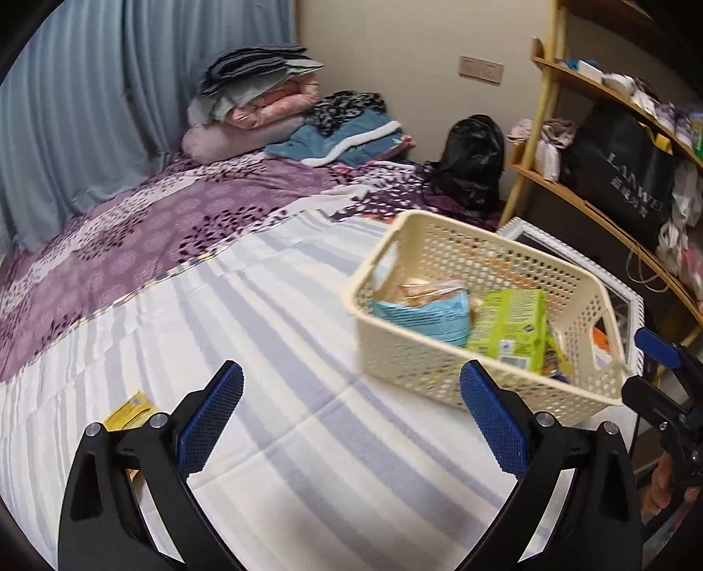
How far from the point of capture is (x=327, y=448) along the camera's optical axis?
21.5 cm

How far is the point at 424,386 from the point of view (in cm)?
23.9

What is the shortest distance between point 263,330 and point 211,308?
0.106m

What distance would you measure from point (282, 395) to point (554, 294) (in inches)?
14.00

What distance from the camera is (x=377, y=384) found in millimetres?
265

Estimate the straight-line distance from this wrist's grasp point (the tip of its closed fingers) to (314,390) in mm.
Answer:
150

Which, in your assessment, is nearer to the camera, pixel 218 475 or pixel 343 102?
pixel 218 475

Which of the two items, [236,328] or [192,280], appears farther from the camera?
[192,280]

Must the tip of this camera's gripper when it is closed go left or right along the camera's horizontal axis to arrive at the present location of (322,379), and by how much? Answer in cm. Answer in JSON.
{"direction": "left", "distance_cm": 2.6}

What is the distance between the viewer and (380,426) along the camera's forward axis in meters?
0.231

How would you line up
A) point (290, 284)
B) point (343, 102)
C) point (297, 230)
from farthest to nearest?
point (343, 102) > point (297, 230) > point (290, 284)

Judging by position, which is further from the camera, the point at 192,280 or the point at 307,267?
the point at 192,280

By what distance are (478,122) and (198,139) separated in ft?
3.706

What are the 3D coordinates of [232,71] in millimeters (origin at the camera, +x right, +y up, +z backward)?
(-453, 849, -730)

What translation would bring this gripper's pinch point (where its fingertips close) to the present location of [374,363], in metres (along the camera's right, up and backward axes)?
(0.025, -0.036, -0.119)

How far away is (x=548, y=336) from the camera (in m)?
0.239

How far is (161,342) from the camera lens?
0.309 m

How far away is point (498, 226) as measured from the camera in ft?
2.229

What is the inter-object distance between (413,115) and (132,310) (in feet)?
3.928

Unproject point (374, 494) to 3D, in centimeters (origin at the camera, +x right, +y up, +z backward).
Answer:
(2.2, -17.7, -18.2)

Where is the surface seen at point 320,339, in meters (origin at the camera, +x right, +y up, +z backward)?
(-0.032, -0.059, -0.309)

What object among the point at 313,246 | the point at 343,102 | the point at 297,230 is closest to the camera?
the point at 313,246

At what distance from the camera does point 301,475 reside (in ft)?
0.640

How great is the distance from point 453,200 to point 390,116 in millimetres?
577

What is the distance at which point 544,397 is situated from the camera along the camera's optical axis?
16.2 cm

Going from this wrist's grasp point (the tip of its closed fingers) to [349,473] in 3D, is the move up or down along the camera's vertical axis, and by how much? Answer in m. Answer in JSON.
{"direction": "down", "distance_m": 0.128}

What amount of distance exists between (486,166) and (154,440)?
2.780 feet
